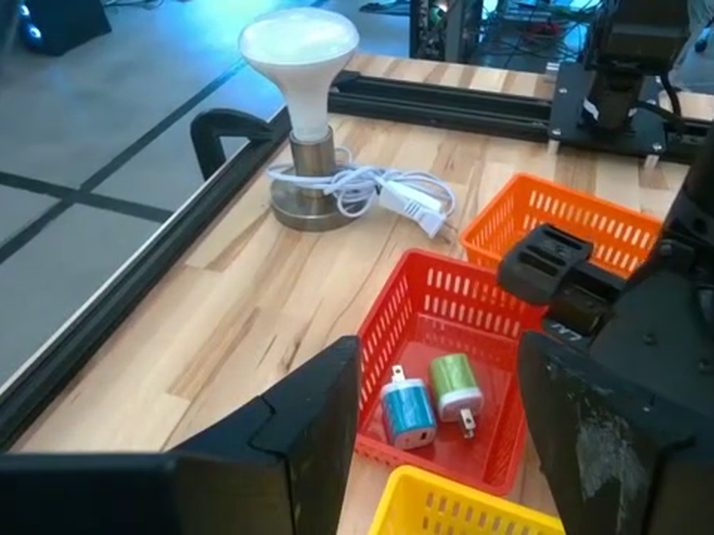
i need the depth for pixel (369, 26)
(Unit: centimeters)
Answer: 309.4 cm
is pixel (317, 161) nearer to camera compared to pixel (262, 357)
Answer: no
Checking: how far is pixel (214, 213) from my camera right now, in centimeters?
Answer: 49.1 cm
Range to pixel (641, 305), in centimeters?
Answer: 17.2 cm
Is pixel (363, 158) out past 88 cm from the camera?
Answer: no
